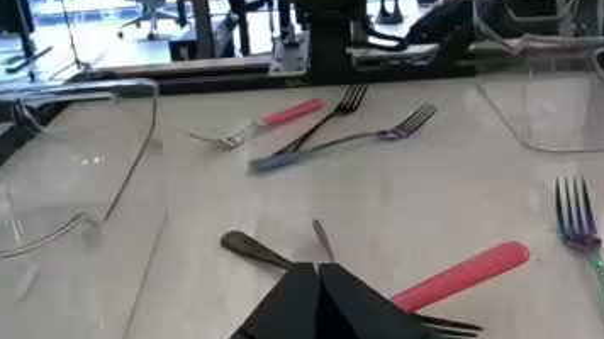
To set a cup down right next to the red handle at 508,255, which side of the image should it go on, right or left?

right

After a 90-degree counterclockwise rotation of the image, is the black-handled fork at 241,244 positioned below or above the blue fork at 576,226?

below

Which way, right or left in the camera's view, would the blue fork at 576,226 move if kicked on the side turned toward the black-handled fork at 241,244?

right

